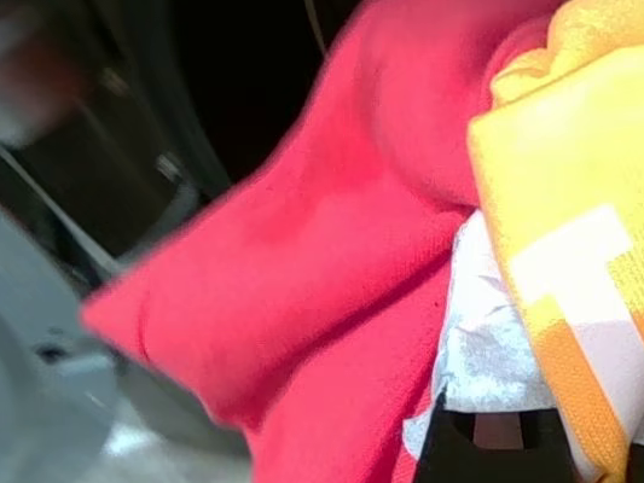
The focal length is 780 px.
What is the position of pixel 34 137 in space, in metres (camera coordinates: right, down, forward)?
(-0.116, -0.044, 0.363)

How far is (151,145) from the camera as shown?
15.13 inches

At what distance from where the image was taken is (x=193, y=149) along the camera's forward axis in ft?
1.25

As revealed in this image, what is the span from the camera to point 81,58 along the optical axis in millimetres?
361

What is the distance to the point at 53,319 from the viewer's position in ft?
1.32

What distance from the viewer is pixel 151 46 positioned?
33.2 centimetres

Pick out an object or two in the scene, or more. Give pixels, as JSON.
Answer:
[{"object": "red garment", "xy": [330, 279]}]

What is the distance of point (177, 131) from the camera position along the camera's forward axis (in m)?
0.37

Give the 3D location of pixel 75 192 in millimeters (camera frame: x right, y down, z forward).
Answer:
(-107, -22, 386)

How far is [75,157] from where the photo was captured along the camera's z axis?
382 mm

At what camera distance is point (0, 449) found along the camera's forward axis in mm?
473
